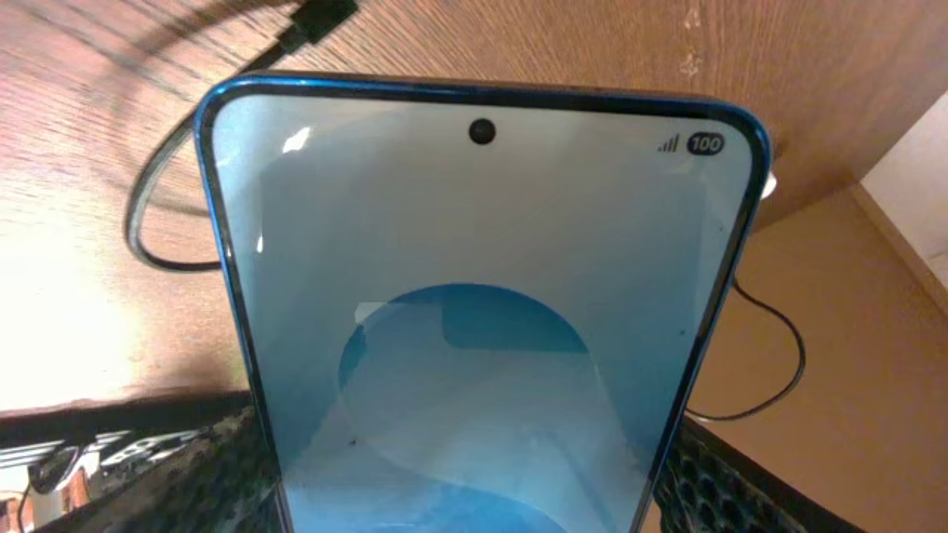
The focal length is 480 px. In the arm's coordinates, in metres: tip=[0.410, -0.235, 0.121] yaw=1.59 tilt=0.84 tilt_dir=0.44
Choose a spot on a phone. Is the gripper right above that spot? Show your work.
Phone: at (482, 236)
Where the gripper would land: (470, 437)
Offset right in the image ≈ 0.013 m
Offset up in the image ≈ 0.036 m
Image right, in the arm's axes = (cos(yaw), sin(yaw)) = (cos(1.59), sin(1.59)) = (-0.019, 1.000)
Image up, in the arm's axes = (-sin(yaw), cos(yaw)) = (-1.000, -0.019)
Move = offset right × image right + offset up × image up = 0.013 × (-0.019, 1.000) + 0.036 × (-1.000, -0.019) = (-0.036, 0.012) m
Target = tip + move = (0.410, -0.235) + (-0.036, 0.012) = (0.374, -0.223) m
Length of the move = √((-0.036)² + 0.012²) = 0.038 m
Lined up (within 0.02 m)? 0.038 ≥ 0.02, so no
